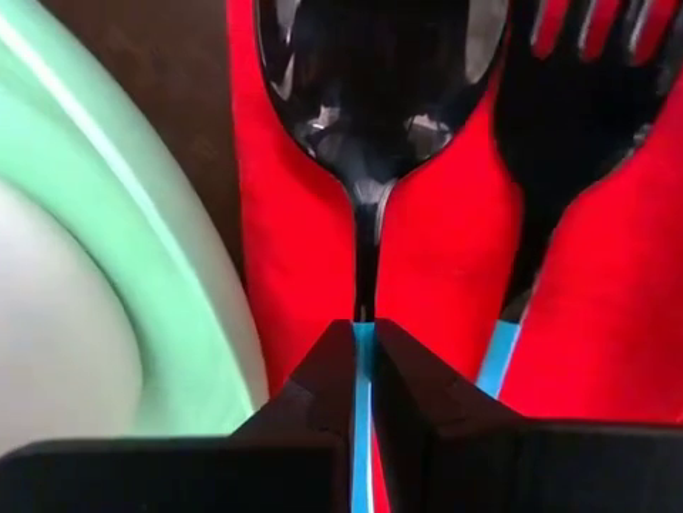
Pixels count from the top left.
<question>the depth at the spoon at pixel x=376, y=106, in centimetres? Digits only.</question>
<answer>8.8</answer>
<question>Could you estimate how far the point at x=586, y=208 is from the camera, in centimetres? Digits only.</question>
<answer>8.5</answer>
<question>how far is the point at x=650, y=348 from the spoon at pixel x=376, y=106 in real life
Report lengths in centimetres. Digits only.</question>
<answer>7.1</answer>
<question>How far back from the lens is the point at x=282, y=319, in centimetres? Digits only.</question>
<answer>13.4</answer>
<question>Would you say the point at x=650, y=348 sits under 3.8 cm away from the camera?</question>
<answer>No</answer>
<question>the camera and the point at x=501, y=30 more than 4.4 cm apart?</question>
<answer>Yes</answer>
